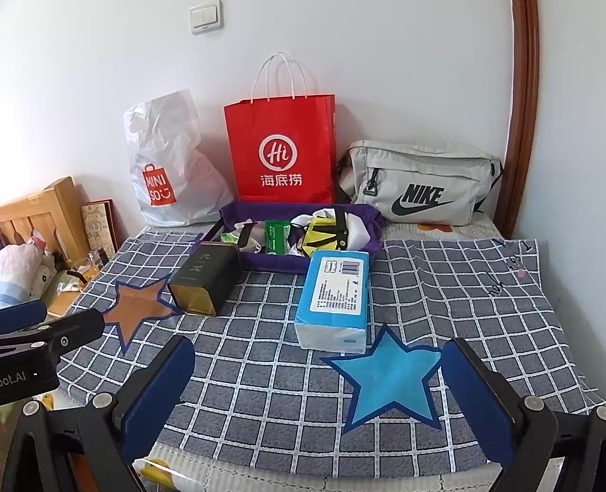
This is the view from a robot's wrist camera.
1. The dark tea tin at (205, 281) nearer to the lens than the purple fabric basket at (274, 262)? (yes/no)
Yes
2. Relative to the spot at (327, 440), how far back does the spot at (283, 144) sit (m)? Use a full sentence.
How much farther the spot at (283, 144) is than the spot at (327, 440) from the camera: 0.345m.
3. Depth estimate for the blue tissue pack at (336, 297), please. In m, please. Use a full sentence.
From the viewpoint of this photo, the blue tissue pack at (336, 297) is 0.380m away.
